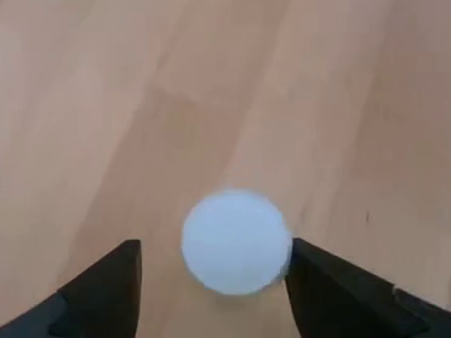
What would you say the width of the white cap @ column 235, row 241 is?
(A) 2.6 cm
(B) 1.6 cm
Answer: (A) 2.6 cm
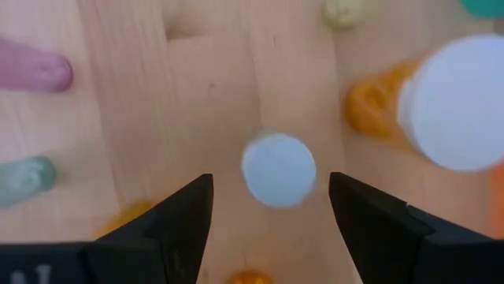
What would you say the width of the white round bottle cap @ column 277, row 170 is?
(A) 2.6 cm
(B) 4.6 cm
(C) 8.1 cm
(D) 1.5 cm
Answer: (A) 2.6 cm
